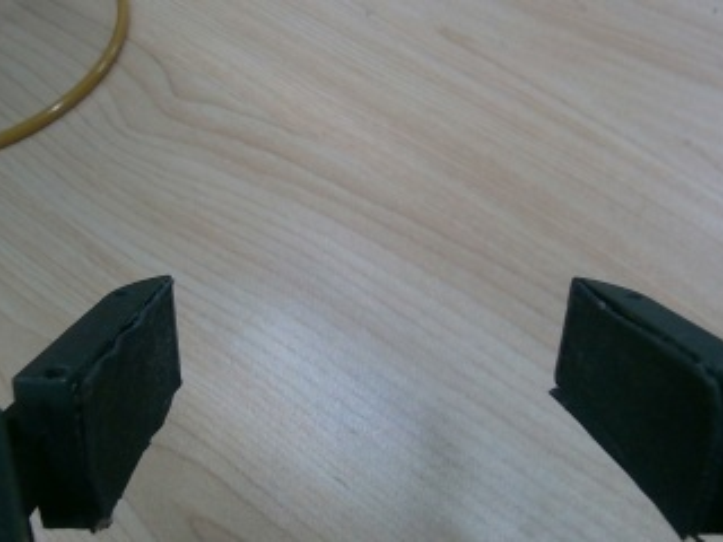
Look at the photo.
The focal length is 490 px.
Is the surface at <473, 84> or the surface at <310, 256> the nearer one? surface at <310, 256>
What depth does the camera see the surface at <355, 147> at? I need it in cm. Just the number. 20.2
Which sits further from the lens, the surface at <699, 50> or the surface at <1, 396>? surface at <699, 50>
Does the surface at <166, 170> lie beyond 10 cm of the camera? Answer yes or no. Yes
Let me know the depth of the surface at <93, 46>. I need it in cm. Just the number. 21.8
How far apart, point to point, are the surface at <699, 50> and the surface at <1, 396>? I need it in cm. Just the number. 32.1
